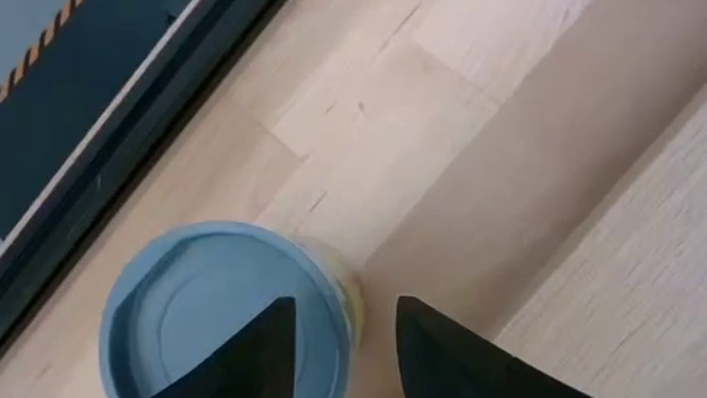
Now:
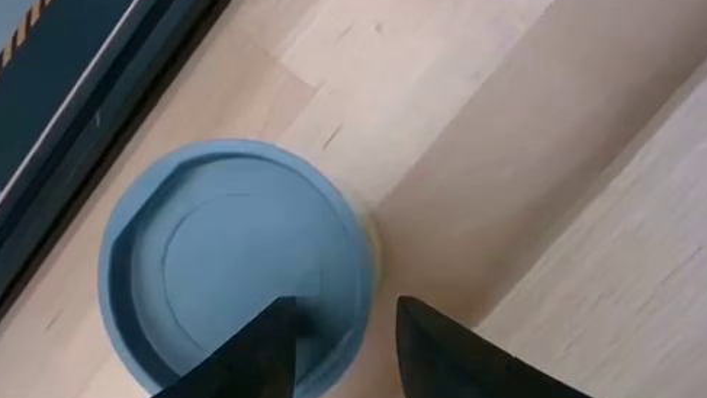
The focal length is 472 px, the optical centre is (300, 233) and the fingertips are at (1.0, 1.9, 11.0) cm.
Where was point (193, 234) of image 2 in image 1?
[188, 304]
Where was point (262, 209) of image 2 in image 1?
[252, 283]
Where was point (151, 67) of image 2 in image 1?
[153, 131]
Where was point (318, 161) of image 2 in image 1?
[305, 224]
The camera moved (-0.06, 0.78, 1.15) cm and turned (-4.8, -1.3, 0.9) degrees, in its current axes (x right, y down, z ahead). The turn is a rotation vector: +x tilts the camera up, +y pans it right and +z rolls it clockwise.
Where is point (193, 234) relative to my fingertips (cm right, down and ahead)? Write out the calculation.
Same point in image 1: (188, 304)
Lens distortion: small
Corrected for the turn = (188, 304) rotated by (4.8, 1.3, -0.9) degrees = (201, 265)
Shift in y = 265 - 234 = 31 px
Pixels from centre = 265 - 233 = 32 px
Depth = (focal length * move down - pixels from centre * move ahead) / shift = (472 * 0.78 - 32 * 1.15) / 31 = (368.16 - 36.8) / 31 = 331.36 / 31 = 10.7 cm
Right of the camera = (x - centre x) * depth / focal length = (193 - 300) * 10.7 / 472 = -2.4 cm
Down from the camera = (y - centre y) * depth / focal length = (234 - 233) * 10.7 / 472 = 0.0 cm
Offset = (right, down, depth) - fingertips = (-2.4, 0.0, 10.7) - (1.0, 1.9, 11.0) = (-3.4, -1.9, -0.3) cm
Between the fingers? no
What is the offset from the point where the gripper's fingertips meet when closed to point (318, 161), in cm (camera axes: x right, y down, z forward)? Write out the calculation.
Same point in image 1: (305, 224)
Lens distortion: small
Corrected for the turn = (305, 224) rotated by (4.8, 1.3, -0.9) degrees = (315, 184)
Shift in y = 184 - 161 = 23 px
Pixels from centre = 184 - 233 = -49 px
Depth = (focal length * move down - pixels from centre * move ahead) / shift = (472 * 0.78 - (-49) * 1.15) / 23 = (368.16 - (-56.35)) / 23 = 424.51 / 23 = 18.5 cm
Right of the camera = (x - centre x) * depth / focal length = (318 - 300) * 18.5 / 472 = 0.7 cm
Down from the camera = (y - centre y) * depth / focal length = (161 - 233) * 18.5 / 472 = -2.8 cm
Offset = (right, down, depth) - fingertips = (0.7, -2.8, 18.5) - (1.0, 1.9, 11.0) = (-0.3, -4.7, 7.5) cm
Between the fingers? no
